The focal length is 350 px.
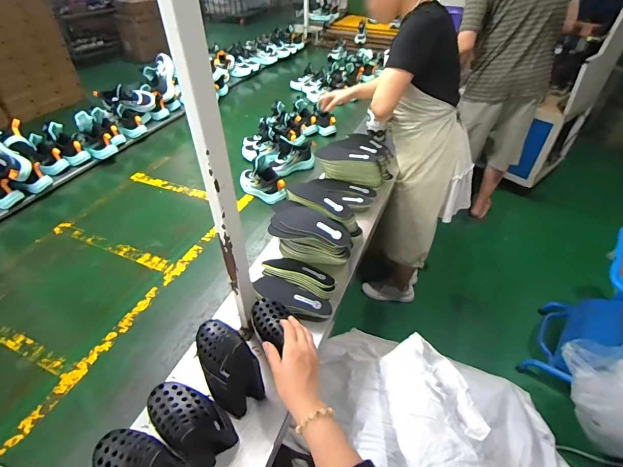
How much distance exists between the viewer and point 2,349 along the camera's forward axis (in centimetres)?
69.7

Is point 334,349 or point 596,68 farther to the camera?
point 596,68

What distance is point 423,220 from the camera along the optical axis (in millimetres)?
1242

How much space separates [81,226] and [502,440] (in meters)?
1.27

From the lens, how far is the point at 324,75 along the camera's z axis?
169.0 cm

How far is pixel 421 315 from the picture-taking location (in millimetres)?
1517

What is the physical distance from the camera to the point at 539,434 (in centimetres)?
90.8

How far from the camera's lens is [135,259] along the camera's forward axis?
896 millimetres

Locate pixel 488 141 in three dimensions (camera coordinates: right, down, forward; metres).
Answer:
(0.936, -0.489, 1.846)

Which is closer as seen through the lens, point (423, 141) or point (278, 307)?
point (278, 307)

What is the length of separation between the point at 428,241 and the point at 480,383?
0.49m

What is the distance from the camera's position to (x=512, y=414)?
0.93 metres

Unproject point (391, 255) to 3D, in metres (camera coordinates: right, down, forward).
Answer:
(0.302, 0.083, 1.314)

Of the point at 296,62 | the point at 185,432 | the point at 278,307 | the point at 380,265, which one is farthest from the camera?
the point at 296,62

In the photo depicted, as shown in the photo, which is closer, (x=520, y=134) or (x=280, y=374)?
(x=280, y=374)

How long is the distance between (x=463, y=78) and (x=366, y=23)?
42.29 inches

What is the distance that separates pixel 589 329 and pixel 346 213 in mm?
1089

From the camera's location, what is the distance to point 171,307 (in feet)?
2.61

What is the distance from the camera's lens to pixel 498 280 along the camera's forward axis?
6.112ft

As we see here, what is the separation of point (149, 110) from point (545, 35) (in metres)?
1.68

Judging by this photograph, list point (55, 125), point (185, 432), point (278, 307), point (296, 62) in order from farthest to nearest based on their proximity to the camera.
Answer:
point (296, 62)
point (55, 125)
point (278, 307)
point (185, 432)

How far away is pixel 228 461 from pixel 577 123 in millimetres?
2579

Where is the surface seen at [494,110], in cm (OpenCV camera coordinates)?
(88.6, -59.5, 169.0)
